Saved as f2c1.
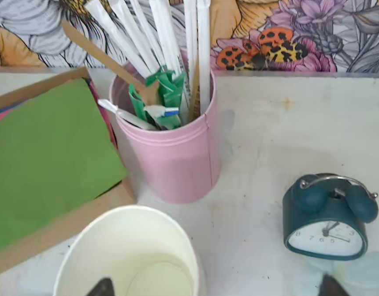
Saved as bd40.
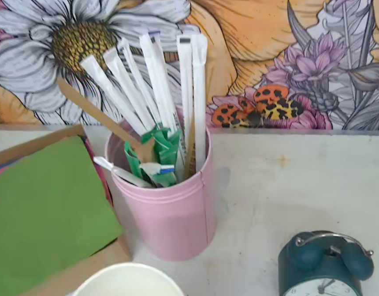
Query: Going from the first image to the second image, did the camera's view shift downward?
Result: no
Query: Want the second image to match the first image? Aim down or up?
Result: down
